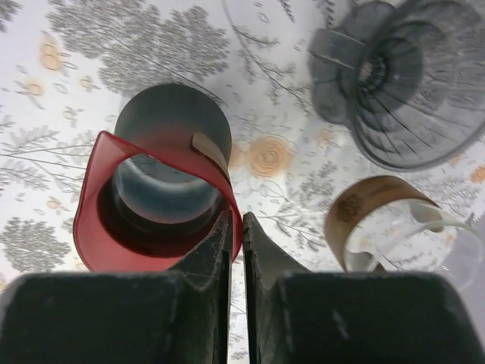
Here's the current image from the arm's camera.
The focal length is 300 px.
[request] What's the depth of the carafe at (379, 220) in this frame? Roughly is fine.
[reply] 18 centimetres.
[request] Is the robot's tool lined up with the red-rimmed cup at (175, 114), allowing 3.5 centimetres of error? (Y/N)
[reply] N.
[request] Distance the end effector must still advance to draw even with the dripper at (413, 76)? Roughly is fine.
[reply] 12 centimetres.
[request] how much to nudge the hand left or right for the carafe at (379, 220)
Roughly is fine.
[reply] 9 centimetres to the right.
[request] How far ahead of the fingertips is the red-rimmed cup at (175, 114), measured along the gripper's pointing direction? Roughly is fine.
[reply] 10 centimetres.
